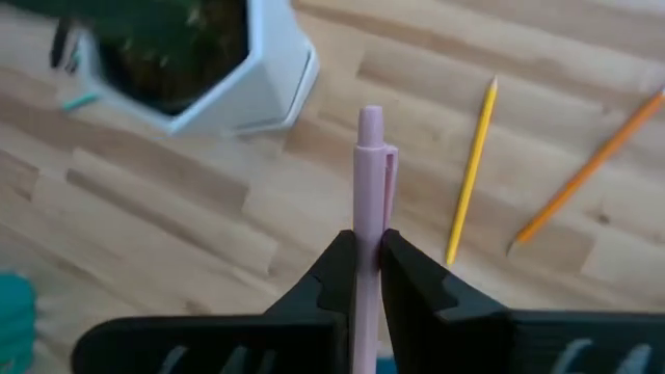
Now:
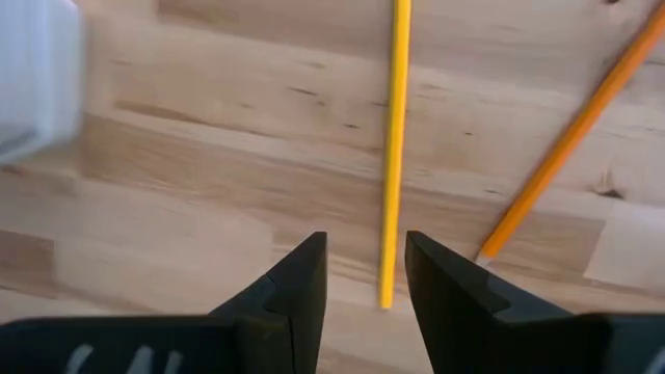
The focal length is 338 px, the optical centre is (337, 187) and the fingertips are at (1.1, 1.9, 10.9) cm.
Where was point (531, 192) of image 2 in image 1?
[550, 208]
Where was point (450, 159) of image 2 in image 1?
[504, 179]
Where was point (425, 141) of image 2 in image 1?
[492, 166]
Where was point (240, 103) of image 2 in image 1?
[392, 126]
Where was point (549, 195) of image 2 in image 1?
[561, 213]
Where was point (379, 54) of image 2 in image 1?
[473, 112]
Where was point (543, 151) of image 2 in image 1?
[560, 184]
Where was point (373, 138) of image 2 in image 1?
[461, 157]
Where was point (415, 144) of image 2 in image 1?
[485, 167]
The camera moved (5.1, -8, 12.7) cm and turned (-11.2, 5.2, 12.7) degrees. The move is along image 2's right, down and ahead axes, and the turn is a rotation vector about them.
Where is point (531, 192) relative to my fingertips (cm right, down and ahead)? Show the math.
Same point in image 1: (550, 208)
Lens distortion: small
With the camera's turn undone = (550, 208) rotated by (11.2, -5.2, -12.7) degrees = (505, 100)
Disparity in y = 100 - 192 = -92 px
Pixels from centre = 100 - 187 = -87 px
Depth = (focal length * move down - pixels from centre * move ahead) / disparity = (338 * (-8) - (-87) * 12.7) / (-92) = (-2704 - (-1104.9)) / (-92) = -1599.1 / (-92) = 17.4 cm
Right of the camera = (x - centre x) * depth / focal length = (531 - 337) * 17.4 / 338 = 10.0 cm
Down from the camera = (y - centre y) * depth / focal length = (192 - 187) * 17.4 / 338 = 0.3 cm
From the fingertips = (right, down, depth) - fingertips = (10.0, 0.3, 17.4) - (1.1, 1.9, 10.9) = (8.9, -1.6, 6.5) cm
Between the fingers? no
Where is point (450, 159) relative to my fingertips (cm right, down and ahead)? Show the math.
Same point in image 1: (504, 179)
Lens distortion: small
With the camera's turn undone = (504, 179) rotated by (11.2, -5.2, -12.7) degrees = (459, 80)
Disparity in y = 80 - 159 = -79 px
Pixels from centre = 80 - 187 = -107 px
Depth = (focal length * move down - pixels from centre * move ahead) / disparity = (338 * (-8) - (-107) * 12.7) / (-79) = (-2704 - (-1358.9)) / (-79) = -1345.1 / (-79) = 17.0 cm
Right of the camera = (x - centre x) * depth / focal length = (450 - 337) * 17.0 / 338 = 5.7 cm
Down from the camera = (y - centre y) * depth / focal length = (159 - 187) * 17.0 / 338 = -1.4 cm
From the fingertips = (right, down, depth) - fingertips = (5.7, -1.4, 17.0) - (1.1, 1.9, 10.9) = (4.6, -3.3, 6.1) cm
Between the fingers? no
